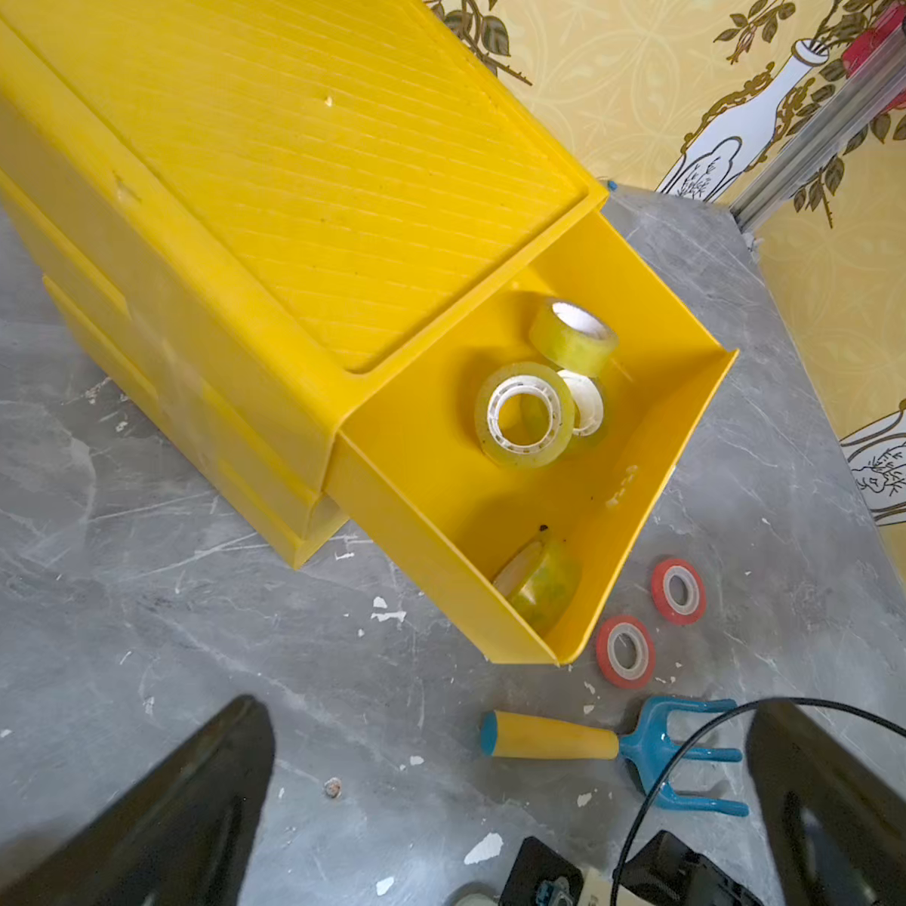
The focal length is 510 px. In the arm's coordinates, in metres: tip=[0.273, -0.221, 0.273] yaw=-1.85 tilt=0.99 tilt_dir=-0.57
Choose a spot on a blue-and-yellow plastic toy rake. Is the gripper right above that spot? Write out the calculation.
Blue-and-yellow plastic toy rake: at (550, 738)
Where the gripper would land: (330, 714)
Gap right in the picture ≈ 0.144 m
Gap up in the picture ≈ -0.014 m
Picture right, in the arm's axes = (cos(yaw), sin(yaw)) = (cos(-1.85), sin(-1.85)) = (-0.276, -0.961)
Picture up, in the arm's axes = (-sin(yaw), cos(yaw)) = (0.961, -0.276)
Move = gap right × picture right + gap up × picture up = 0.144 × (-0.276, -0.961) + (-0.014) × (0.961, -0.276) = (-0.053, -0.135) m
Target = tip + move = (0.273, -0.221) + (-0.053, -0.135) = (0.220, -0.356) m
Distance to move = √((-0.053)² + (-0.135)²) = 0.145 m
Lined up (within 0.02 m)? 0.145 ≥ 0.02, so no
